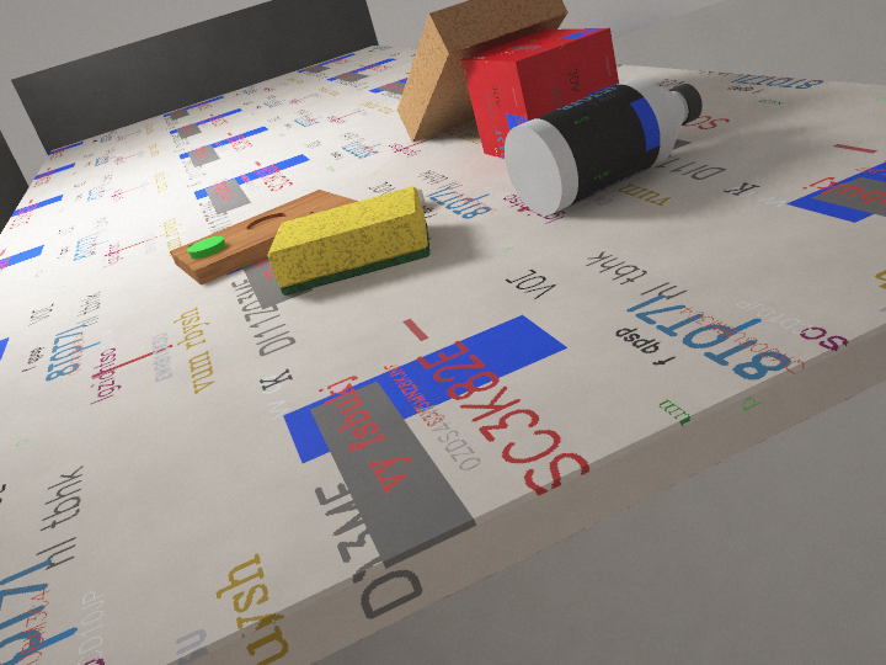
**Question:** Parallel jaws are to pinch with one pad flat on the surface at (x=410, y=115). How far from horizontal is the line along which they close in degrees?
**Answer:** approx. 0°

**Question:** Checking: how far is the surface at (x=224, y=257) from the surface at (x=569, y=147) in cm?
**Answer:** approx. 30 centimeters

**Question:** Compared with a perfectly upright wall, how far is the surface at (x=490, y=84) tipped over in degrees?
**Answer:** approx. 0°

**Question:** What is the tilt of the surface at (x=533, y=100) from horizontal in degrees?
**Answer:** approx. 90°

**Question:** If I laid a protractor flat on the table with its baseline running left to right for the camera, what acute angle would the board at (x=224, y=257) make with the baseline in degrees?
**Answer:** approx. 32°

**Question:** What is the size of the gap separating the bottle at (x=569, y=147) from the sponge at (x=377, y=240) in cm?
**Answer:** approx. 7 centimeters

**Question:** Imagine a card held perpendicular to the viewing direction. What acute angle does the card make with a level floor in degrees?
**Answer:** approx. 65°

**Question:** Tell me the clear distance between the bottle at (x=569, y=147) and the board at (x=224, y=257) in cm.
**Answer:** approx. 16 centimeters

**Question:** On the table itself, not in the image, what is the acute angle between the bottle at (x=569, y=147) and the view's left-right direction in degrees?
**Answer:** approx. 30°

